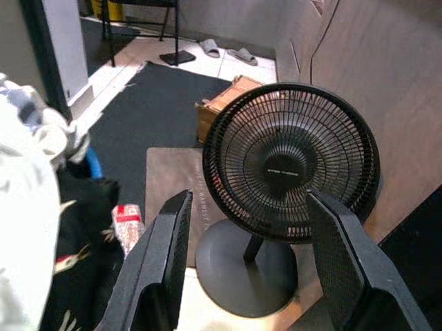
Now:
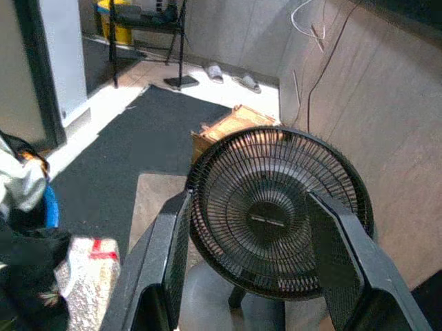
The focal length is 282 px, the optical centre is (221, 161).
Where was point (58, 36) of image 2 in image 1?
[57, 12]
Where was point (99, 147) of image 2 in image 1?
[105, 125]
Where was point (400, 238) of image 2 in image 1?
[404, 176]
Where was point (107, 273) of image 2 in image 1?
[134, 232]
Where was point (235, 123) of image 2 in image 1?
[236, 93]
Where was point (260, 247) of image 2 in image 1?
[276, 197]
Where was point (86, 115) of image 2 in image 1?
[89, 94]
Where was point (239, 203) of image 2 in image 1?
[255, 158]
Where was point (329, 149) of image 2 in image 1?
[336, 102]
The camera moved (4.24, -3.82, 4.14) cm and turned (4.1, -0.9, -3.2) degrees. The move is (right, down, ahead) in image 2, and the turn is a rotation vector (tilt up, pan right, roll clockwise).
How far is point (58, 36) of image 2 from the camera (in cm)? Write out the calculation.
Same point in image 1: (57, 12)
Lens distortion: small
Corrected for the turn = (57, 12) rotated by (-4.1, 0.9, 3.2) degrees = (76, 30)
Disparity in x = 76 − 58 = 18 px
Pixels from centre = 76 − 221 = -145 px
Depth = (focal length × move right − pixels from centre × move ahead) / disparity = (282 × 4.24 − (-145) × 4.14) / 18 = (1195.68 − (-600.3)) / 18 = 1795.98 / 18 = 99.8 cm
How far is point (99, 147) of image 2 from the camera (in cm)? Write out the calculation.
Same point in image 1: (105, 125)
Lens distortion: small
Corrected for the turn = (105, 125) rotated by (-4.1, 0.9, 3.2) degrees = (113, 139)
Disparity in x = 113 − 99 = 14 px
Pixels from centre = 113 − 221 = -108 px
Depth = (focal length × move right − pixels from centre × move ahead) / disparity = (282 × 4.24 − (-108) × 4.14) / 14 = (1195.68 − (-447.12)) / 14 = 1642.8 / 14 = 117.3 cm
